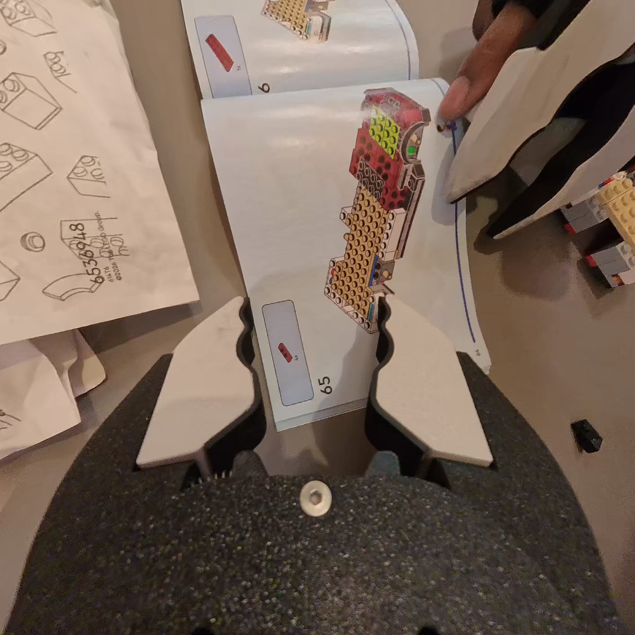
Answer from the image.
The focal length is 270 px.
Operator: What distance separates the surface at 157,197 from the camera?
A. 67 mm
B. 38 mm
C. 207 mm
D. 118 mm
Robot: D
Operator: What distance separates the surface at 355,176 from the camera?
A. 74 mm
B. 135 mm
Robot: B
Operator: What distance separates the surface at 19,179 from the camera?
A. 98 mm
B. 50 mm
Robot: A
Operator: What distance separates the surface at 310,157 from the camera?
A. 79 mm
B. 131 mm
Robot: B
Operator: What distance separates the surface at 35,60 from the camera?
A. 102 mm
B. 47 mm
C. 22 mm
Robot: A
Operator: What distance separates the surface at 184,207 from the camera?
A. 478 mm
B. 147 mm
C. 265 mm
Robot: B
